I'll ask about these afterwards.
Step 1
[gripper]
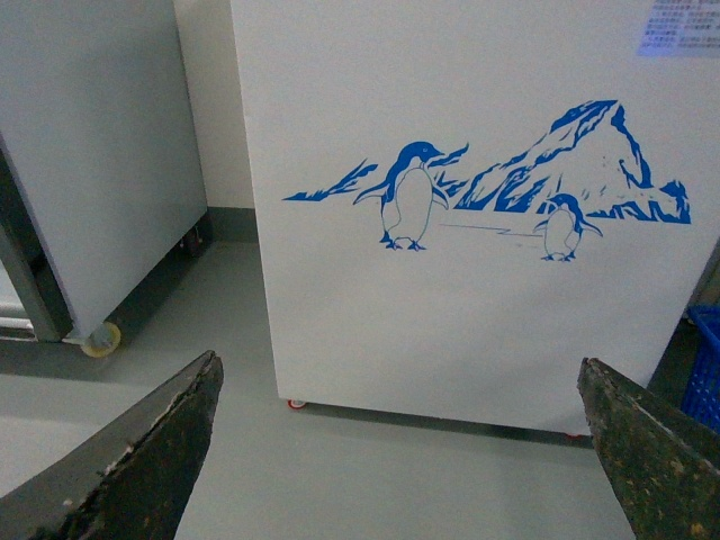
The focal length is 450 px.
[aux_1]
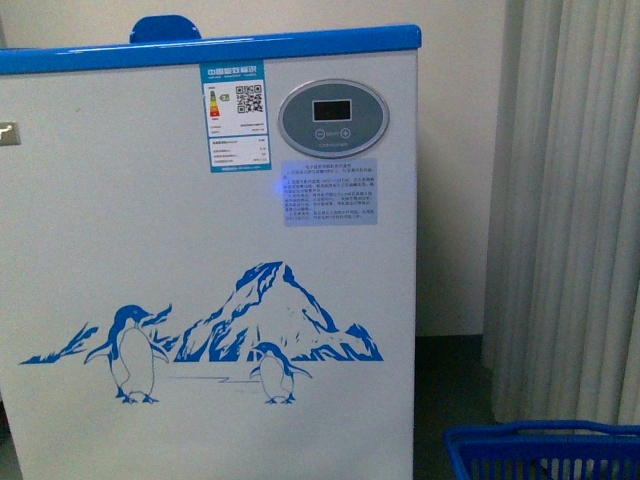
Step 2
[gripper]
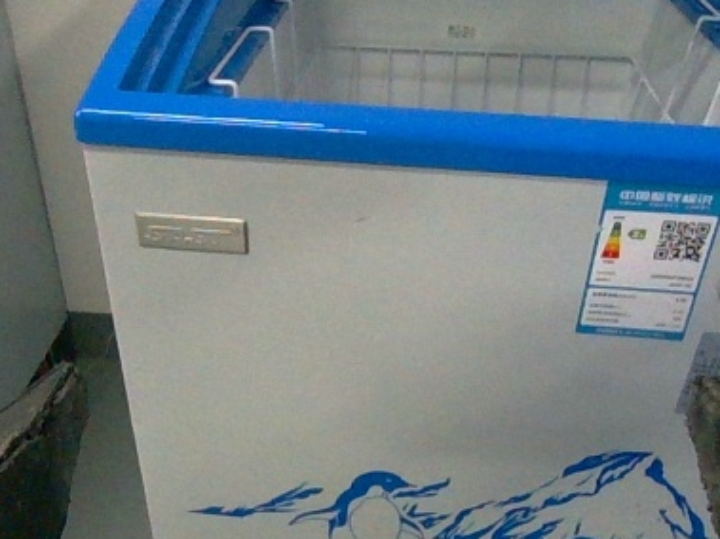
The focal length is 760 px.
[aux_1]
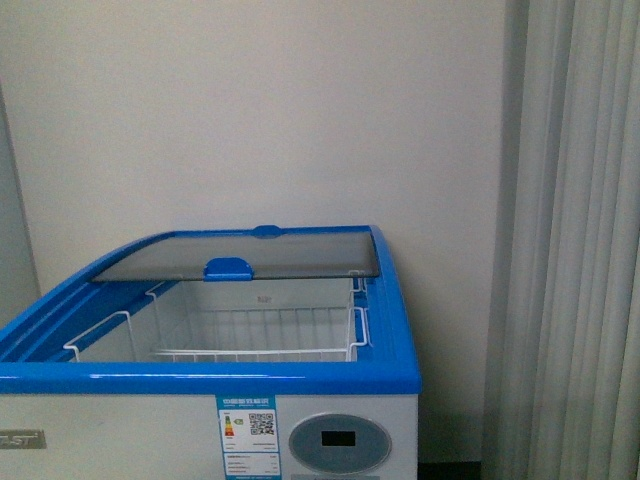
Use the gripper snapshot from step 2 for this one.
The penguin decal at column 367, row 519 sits 57.9 centimetres from the camera.
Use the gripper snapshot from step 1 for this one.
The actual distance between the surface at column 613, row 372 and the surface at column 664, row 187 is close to 44.2 centimetres.
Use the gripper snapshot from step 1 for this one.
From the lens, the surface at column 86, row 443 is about 6.9 centimetres away.
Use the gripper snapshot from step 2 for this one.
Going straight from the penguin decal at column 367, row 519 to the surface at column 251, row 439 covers 11.2 centimetres.
